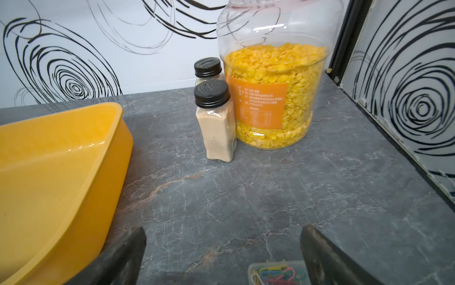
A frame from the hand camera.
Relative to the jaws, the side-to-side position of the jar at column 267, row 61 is 4.8 centimetres right.
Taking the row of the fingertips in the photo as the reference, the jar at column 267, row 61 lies above it.
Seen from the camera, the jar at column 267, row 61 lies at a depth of 17.4 centimetres.
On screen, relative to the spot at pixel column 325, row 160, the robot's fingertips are lower.
